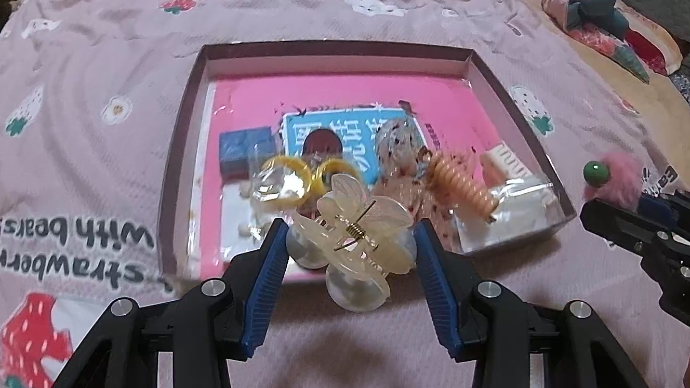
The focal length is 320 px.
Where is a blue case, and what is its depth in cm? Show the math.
Location: (244, 150)
Edges: (218, 158), (277, 151)
Apparent span = sqrt((277 - 218)^2 + (158 - 151)^2) = 59 px
Actual span: about 4.3 cm
Depth = focal length * actual span / apparent span = 320 * 4.3 / 59 = 23.3 cm
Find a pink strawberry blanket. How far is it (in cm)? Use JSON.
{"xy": [91, 111], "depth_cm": 23.9}
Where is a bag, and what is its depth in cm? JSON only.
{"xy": [283, 181], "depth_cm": 20.6}
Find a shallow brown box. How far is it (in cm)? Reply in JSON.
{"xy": [340, 52], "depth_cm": 32.1}
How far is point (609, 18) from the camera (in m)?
0.610
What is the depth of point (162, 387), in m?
0.127
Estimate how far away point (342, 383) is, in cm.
15.3
